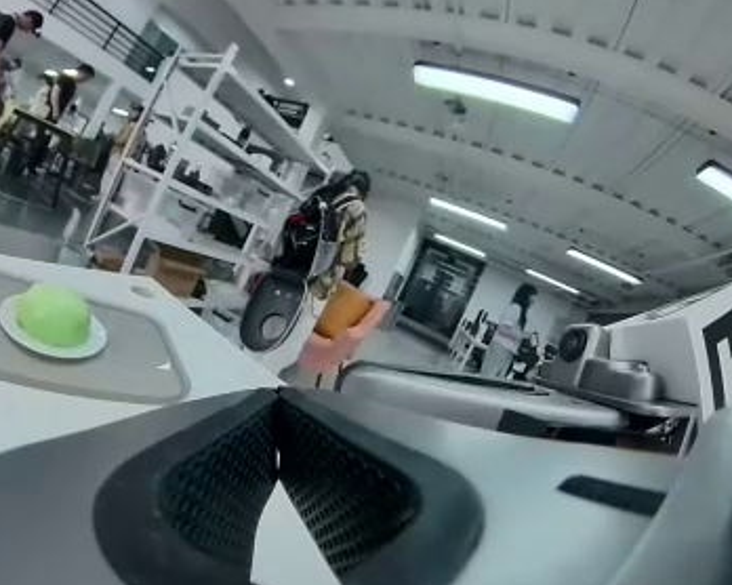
The depth of the vegetable at x=51, y=312 is 27 centimeters.
Seen from the camera, pixel x=560, y=293 lies further off than pixel x=537, y=19 by about 422 centimeters.
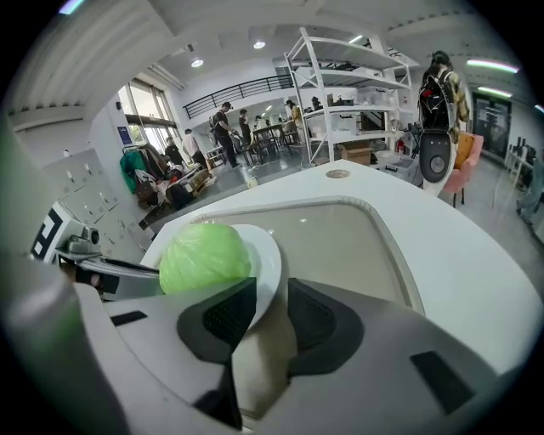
The depth of the plate at x=266, y=260 is 13 centimeters.
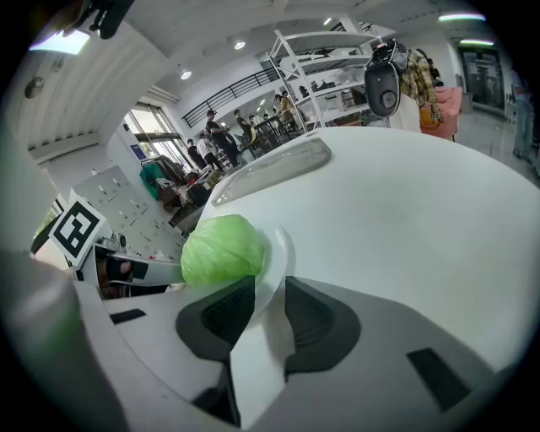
The depth of pixel x=295, y=245 is 14 centimeters.
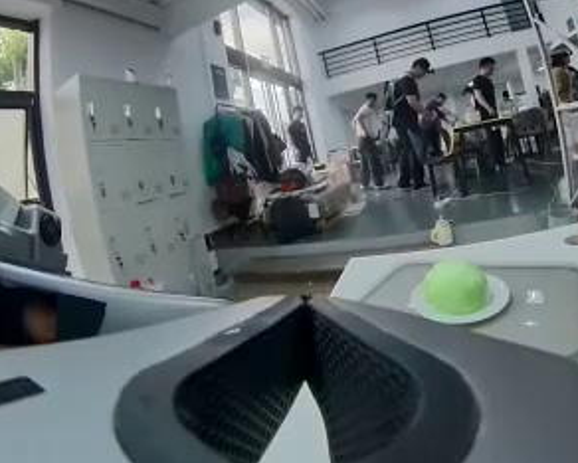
The depth of the vegetable at x=454, y=283 is 41 centimeters.
